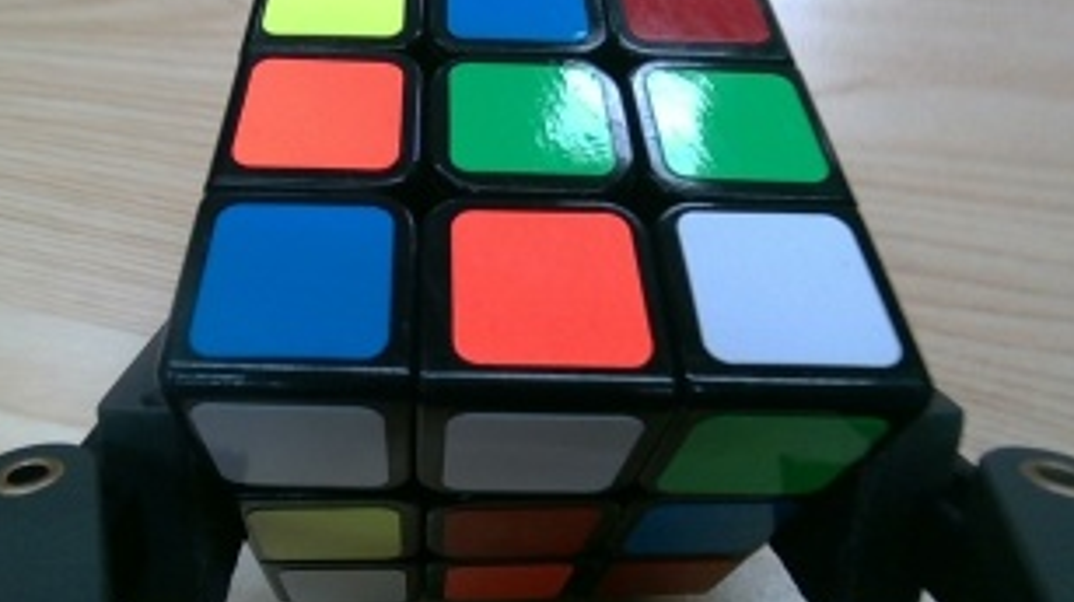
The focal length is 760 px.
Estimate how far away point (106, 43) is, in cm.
18.9
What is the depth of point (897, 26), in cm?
17.4
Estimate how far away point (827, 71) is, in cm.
16.7
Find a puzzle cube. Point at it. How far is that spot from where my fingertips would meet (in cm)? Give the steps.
Where the fingertips would meet: pixel (488, 324), depth ≈ 11.2 cm
Puzzle cube: pixel (530, 264), depth ≈ 6.2 cm
Forward = object depth − fingertip depth = 6.2 − 11.2 = -5.0 cm
Right of the fingertips ≈ -0.1 cm
Down from the fingertips ≈ -0.8 cm
Distance = √(forward² + right² + down²) = √((-5.0)² + (-0.1)² + (-0.8)²) = 5.1 cm
